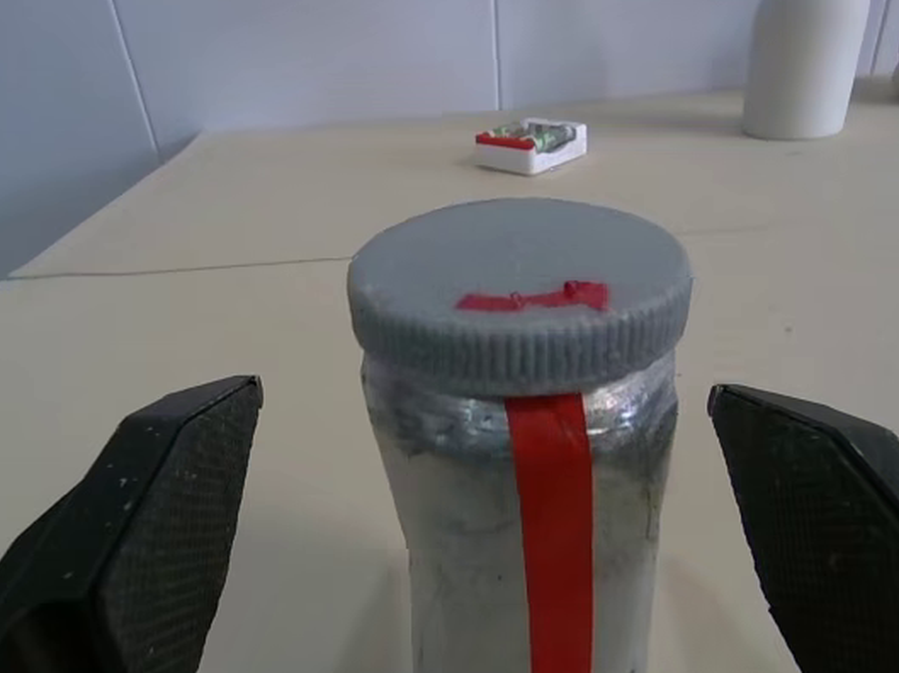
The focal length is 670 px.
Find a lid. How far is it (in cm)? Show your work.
Position in the image: (493, 298)
Endpoints: (349, 297), (689, 297)
Apparent size = 689 - 349 = 340 px
Real size ≈ 4.2 cm
Distance = focal length * real size / apparent size = 670 * 4.2 / 340 = 8.3 cm
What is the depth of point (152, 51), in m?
0.734
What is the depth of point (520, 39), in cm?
73.9
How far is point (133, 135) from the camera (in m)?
0.759
